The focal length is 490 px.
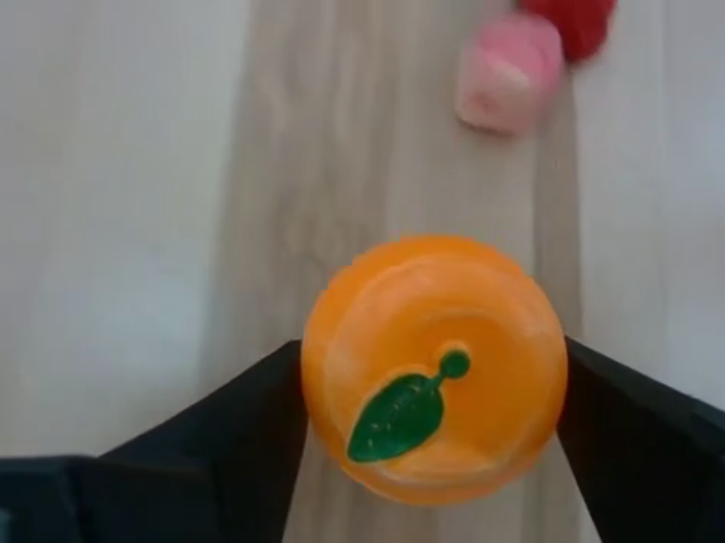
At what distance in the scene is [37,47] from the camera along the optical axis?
0.142 m

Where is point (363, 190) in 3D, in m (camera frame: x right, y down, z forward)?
(0.000, -0.023, 0.142)

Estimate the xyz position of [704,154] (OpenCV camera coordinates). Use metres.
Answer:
(0.111, -0.038, 0.154)

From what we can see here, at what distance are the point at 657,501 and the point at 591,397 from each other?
2.0 centimetres

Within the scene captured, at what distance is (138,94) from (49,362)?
0.253ft

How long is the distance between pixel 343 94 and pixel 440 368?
9.7 cm

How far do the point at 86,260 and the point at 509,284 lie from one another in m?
0.110

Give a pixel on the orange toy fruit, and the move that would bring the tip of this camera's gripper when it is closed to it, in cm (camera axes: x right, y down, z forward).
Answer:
(432,370), offset (-0.2, -0.4, -2.7)

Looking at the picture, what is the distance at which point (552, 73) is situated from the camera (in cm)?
12.7

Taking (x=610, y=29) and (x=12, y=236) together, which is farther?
(x=610, y=29)

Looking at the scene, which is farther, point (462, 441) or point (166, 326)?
point (166, 326)

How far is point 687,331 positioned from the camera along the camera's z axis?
0.143 m

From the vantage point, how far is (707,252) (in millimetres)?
148

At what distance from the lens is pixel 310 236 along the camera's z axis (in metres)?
0.139

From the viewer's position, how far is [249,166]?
0.461 ft

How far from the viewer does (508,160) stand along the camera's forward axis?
0.484 ft

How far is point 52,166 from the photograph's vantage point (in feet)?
0.447

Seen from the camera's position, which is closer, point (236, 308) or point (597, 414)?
point (597, 414)
